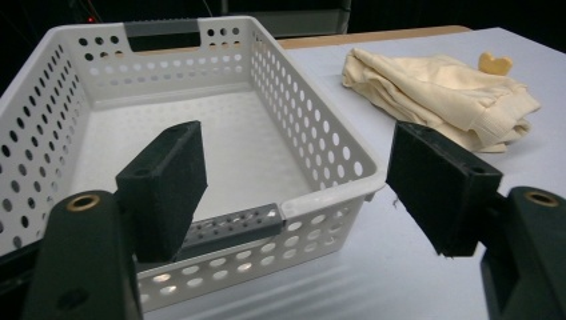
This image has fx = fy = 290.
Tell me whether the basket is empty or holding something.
The basket looks empty.
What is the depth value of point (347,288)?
189 millimeters
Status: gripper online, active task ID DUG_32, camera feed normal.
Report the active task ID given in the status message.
The active task ID is DUG_32.
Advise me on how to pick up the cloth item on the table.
Pinch a raised fold of the soft fabric between the fingers and lift it gently.
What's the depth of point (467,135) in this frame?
287 millimeters
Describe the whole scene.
A white plastic basket with perforated sides and grey handles sits on a pale tabletop. To its right lies a bundle of cream fabric with a small yellowish object just behind it. Two dark gripper fingers reach into the view from the lower left and right.
